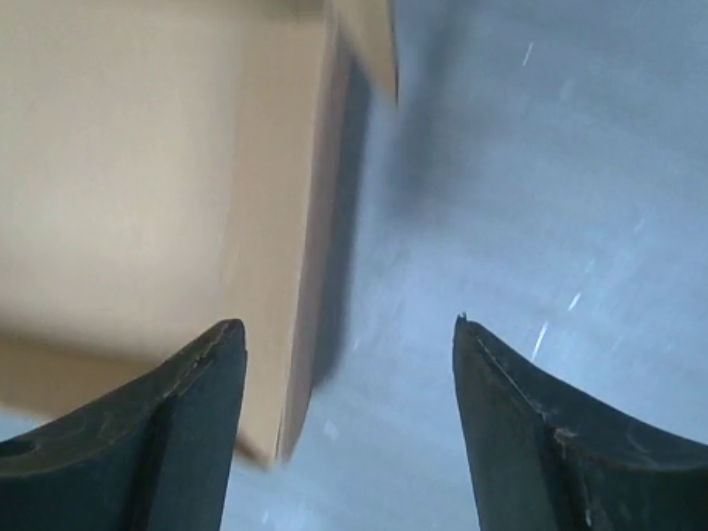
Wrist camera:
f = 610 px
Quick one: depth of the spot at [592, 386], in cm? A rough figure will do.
around 28 centimeters

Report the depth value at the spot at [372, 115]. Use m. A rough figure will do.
around 0.27 meters

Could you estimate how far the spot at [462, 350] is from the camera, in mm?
around 132 millimeters

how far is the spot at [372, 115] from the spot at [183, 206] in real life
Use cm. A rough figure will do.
around 10 centimeters

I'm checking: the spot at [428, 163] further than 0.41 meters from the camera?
no

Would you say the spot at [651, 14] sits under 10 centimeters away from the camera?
no

